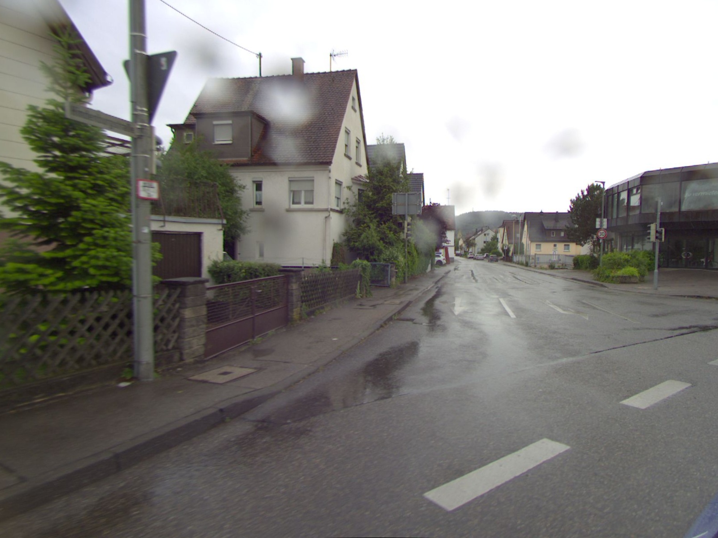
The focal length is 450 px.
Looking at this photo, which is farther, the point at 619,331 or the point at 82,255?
the point at 619,331

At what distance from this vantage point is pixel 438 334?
851 centimetres

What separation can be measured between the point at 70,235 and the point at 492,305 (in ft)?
35.3

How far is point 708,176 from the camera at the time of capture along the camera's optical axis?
95.5ft

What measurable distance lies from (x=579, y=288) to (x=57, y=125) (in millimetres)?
20199

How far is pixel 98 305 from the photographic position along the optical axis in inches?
189

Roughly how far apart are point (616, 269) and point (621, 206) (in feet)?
52.1

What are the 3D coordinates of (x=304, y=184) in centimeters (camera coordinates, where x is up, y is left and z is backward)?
(382, 255, -2102)

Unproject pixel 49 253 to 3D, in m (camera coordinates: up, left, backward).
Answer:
(0.17, 3.52, -5.24)

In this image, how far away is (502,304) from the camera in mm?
13415

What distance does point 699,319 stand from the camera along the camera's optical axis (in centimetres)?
1059

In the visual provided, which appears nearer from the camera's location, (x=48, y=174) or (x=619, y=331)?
(x=48, y=174)

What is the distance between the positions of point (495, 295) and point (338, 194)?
9533 millimetres

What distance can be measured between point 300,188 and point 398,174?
5.98 metres

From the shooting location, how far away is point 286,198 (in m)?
21.2

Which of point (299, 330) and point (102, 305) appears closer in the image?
point (102, 305)

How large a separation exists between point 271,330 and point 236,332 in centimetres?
108

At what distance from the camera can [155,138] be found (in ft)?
17.9

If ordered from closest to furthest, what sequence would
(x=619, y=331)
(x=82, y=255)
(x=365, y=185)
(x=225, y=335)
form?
(x=82, y=255)
(x=225, y=335)
(x=619, y=331)
(x=365, y=185)

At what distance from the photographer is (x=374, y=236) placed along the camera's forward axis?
20.8m

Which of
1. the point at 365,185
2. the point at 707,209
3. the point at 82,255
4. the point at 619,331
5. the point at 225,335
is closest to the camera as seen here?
the point at 82,255

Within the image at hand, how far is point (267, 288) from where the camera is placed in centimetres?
981

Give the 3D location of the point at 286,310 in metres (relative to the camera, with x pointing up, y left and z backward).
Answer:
(-0.79, 1.44, -8.93)
